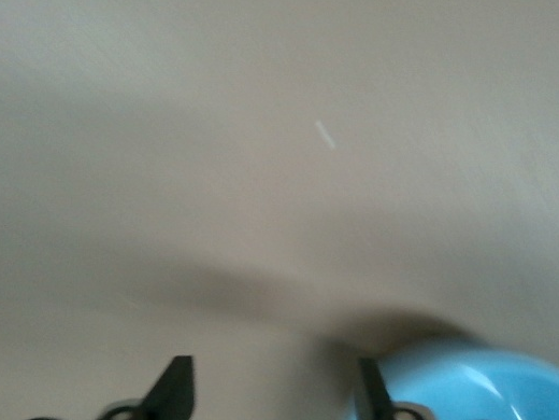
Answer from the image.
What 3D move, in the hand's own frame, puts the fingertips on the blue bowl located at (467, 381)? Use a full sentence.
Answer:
Using the gripper's own axes, the move from the fingertips to the blue bowl located at (467, 381) is 101 millimeters right, 23 millimeters down and 60 millimeters forward.
